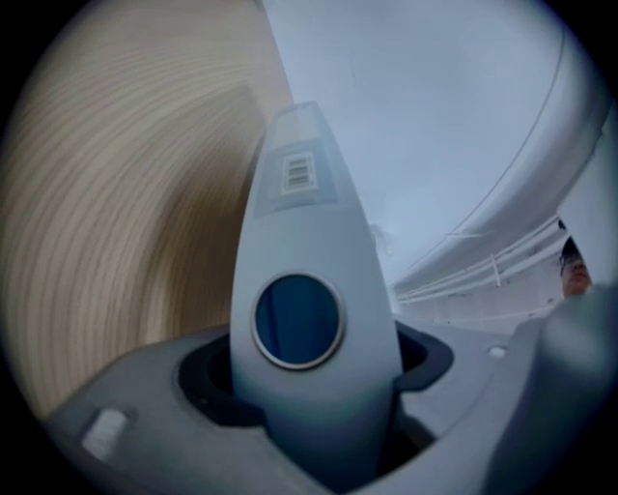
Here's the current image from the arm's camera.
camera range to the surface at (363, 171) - 0.734m.
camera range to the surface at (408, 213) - 1.066m.
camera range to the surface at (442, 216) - 1.075m.
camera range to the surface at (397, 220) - 1.172m.
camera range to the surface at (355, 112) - 0.456m.
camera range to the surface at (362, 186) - 0.831m.
